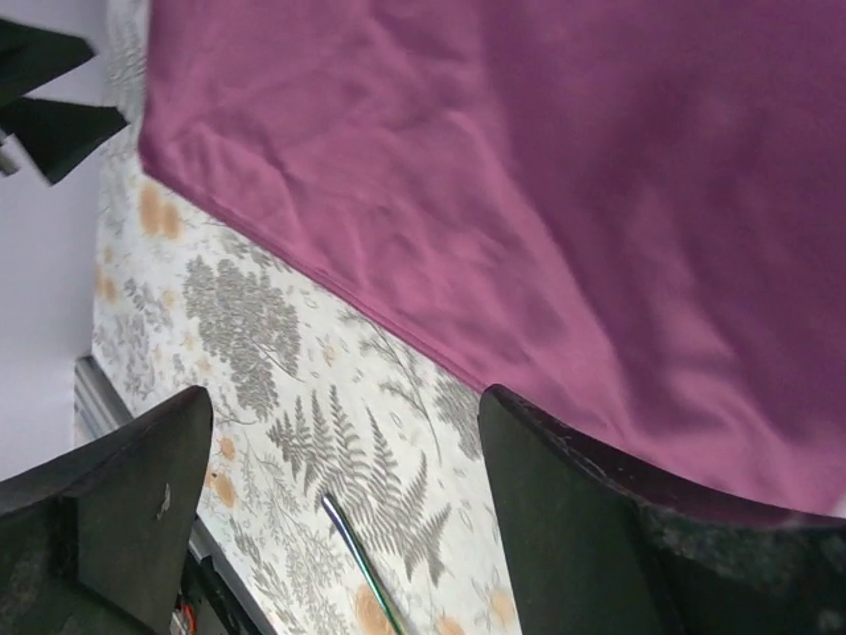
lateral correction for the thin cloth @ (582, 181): right
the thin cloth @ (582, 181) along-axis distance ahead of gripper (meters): 0.091
